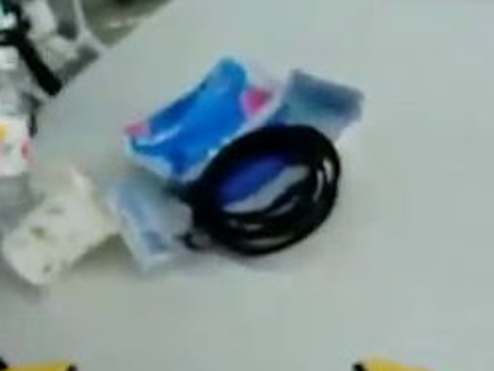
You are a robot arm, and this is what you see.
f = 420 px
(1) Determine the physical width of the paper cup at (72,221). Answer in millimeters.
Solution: Roughly 49 mm
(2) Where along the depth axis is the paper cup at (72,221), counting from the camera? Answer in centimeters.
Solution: Roughly 29.6 cm
